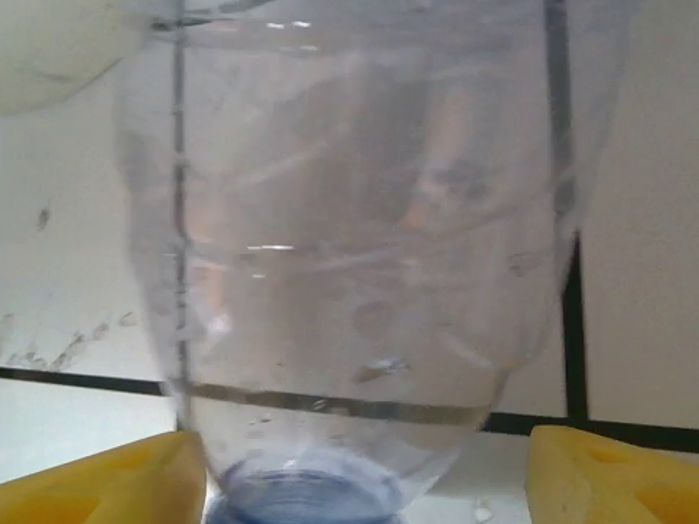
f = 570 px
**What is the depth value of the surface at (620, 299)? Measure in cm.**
10 cm.

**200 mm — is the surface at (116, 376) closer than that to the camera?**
Yes.

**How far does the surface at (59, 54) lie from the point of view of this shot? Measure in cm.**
16 cm.

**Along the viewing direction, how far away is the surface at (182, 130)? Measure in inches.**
6 in.

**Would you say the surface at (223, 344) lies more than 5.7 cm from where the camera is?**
Yes.

